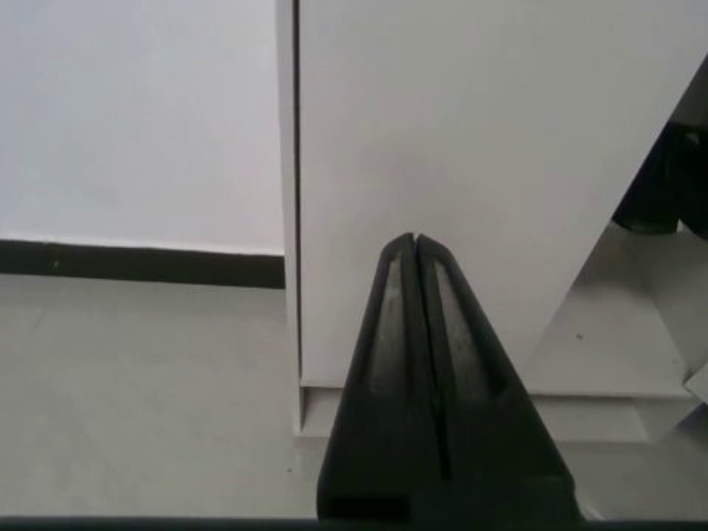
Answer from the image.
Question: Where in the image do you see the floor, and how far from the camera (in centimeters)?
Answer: (83, 398), 63.6 centimetres

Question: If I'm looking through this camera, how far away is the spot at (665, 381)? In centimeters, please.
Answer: Maybe 55.5 centimetres.

